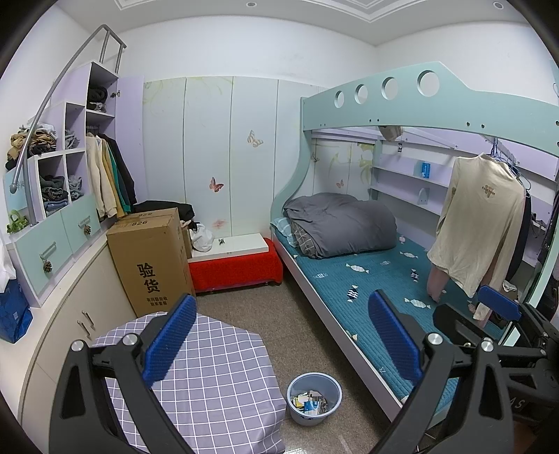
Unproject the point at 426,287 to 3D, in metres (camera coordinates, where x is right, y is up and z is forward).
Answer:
(0.956, -0.360, 1.151)

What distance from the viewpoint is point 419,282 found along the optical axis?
47.82 inches

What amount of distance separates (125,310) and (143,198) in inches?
36.25

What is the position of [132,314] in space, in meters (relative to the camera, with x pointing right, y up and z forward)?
(-1.053, -0.570, 1.170)

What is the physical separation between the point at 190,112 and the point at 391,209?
2.152 meters

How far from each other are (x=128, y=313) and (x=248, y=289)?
3.496 ft

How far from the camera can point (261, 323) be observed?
4.902 feet

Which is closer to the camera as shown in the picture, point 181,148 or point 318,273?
point 318,273

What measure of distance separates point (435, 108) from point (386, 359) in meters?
1.043

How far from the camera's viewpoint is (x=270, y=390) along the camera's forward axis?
1.354 feet

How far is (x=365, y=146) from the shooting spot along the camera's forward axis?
6.707ft

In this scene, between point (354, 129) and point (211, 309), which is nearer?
point (211, 309)

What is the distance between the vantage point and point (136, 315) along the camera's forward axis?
122.8 centimetres

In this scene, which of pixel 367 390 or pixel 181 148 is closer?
pixel 367 390

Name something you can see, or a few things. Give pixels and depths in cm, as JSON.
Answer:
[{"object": "light blue plastic basin", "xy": [314, 398], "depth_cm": 84.6}, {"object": "red-covered bench", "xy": [237, 267], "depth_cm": 170.6}, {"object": "tall cardboard box", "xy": [150, 258], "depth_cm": 109.9}, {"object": "purple checked cloth", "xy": [209, 377], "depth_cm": 43.2}, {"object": "teal mattress", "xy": [384, 279], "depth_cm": 127.9}]

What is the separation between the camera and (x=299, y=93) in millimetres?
1656

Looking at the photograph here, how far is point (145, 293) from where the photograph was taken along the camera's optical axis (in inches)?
45.89

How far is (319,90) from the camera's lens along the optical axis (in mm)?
1693
